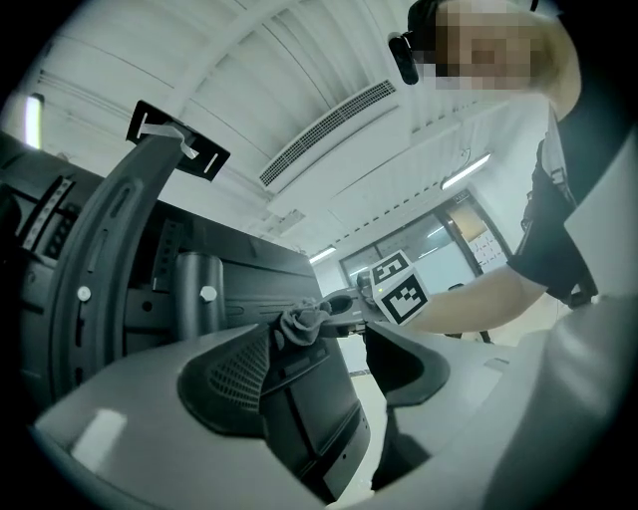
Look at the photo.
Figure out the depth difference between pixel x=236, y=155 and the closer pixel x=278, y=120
Roughly 16 cm.
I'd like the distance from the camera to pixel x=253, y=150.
Roughly 122 cm.
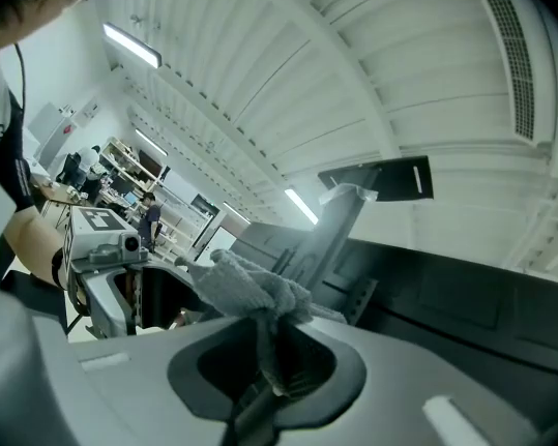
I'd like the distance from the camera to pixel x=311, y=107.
Roughly 128 cm.
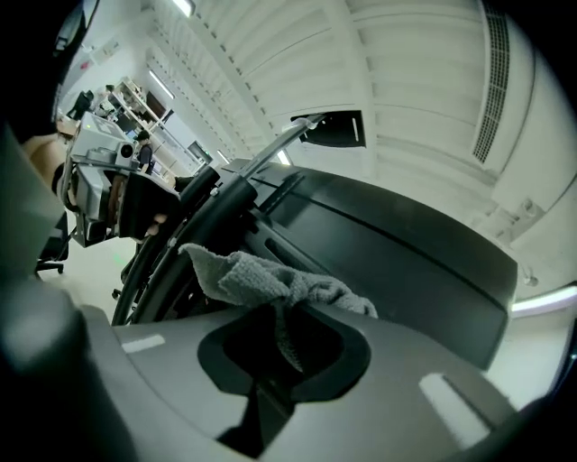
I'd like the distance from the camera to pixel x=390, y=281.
Roughly 15 cm.
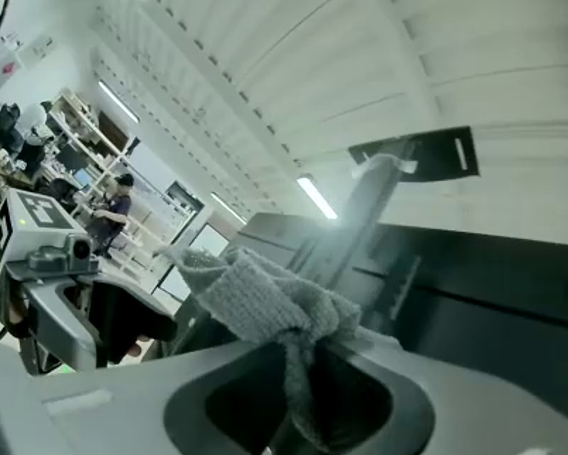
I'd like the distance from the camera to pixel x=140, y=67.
Roughly 262 cm.
